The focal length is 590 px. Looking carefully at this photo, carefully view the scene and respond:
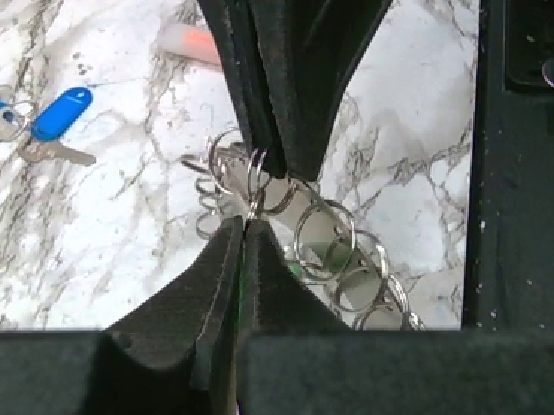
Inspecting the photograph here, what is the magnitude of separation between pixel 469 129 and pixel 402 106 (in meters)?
0.04

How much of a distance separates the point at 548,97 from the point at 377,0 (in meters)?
0.23

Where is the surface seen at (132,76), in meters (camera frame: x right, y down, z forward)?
(-0.099, -0.089, 0.392)

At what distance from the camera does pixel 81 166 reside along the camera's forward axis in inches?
14.00

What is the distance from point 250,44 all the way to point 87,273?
0.21 metres

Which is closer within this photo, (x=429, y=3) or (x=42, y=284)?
(x=42, y=284)

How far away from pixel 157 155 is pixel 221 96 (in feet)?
0.19

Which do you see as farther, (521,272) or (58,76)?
(58,76)

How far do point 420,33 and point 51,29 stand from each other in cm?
27.0

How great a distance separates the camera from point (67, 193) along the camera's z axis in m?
0.35

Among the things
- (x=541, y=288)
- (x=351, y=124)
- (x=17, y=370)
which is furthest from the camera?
(x=351, y=124)

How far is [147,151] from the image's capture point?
1.169ft

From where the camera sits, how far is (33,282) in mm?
316

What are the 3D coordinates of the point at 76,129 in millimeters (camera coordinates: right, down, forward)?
(-129, -51, 372)

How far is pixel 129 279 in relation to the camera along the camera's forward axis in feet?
1.02

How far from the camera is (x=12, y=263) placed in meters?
0.33

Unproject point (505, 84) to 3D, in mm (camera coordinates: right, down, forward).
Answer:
(140, -76, 354)

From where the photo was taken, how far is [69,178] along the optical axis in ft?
1.15

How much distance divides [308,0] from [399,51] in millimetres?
249

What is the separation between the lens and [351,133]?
348 millimetres

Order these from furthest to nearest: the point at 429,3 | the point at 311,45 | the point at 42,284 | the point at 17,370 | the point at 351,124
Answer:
the point at 429,3
the point at 351,124
the point at 42,284
the point at 311,45
the point at 17,370

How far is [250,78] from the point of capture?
0.15 metres

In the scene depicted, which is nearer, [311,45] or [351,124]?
[311,45]
